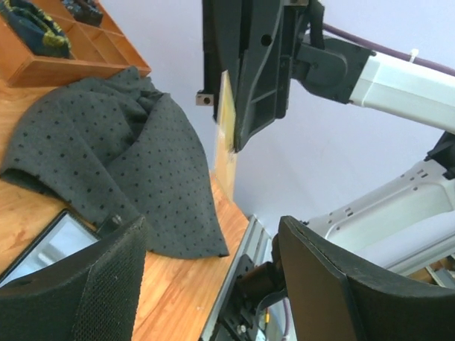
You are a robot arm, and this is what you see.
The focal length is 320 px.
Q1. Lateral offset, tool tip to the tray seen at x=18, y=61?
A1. 22.8 cm to the left

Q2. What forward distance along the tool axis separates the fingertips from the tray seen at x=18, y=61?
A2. 25.0 cm

